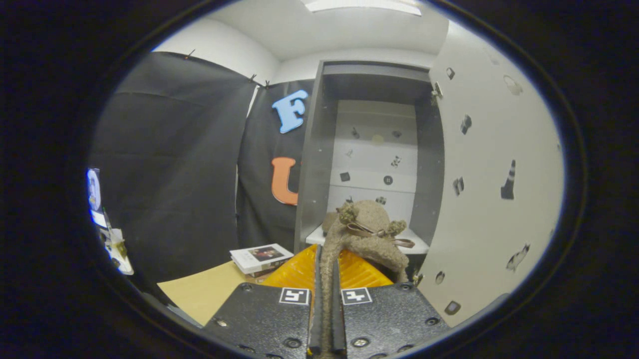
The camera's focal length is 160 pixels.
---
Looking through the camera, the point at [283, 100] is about 102.7 centimetres away.
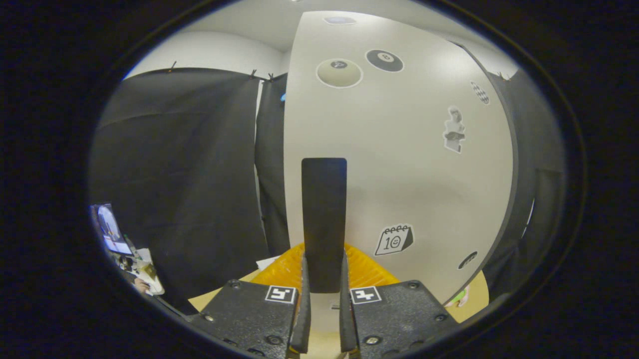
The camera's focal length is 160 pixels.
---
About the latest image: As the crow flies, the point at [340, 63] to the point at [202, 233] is 107.2 centimetres.
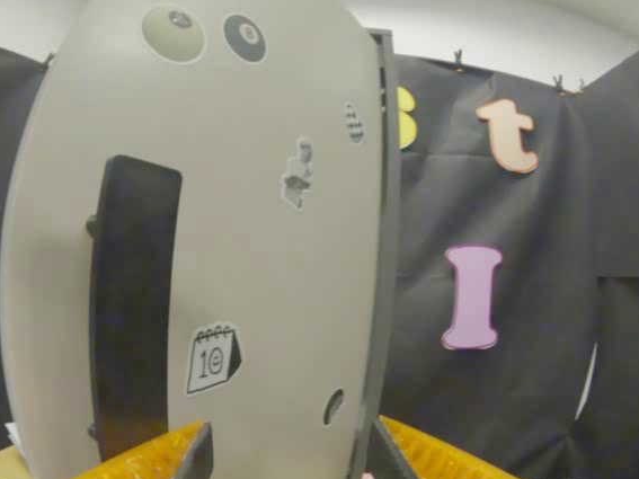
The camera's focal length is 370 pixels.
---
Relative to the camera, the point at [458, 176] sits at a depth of 101.6 centimetres.
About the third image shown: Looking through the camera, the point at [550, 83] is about 108.9 centimetres away.
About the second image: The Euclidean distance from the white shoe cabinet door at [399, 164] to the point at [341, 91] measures 11.8 centimetres.
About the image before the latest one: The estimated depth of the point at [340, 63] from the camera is 15.0 centimetres.
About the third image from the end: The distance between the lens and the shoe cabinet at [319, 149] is 48.3 centimetres.
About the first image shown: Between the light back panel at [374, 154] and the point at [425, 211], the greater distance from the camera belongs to the light back panel at [374, 154].
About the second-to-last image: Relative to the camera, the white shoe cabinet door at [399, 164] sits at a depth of 16.5 centimetres.
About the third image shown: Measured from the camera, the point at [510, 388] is 87.3 centimetres away.
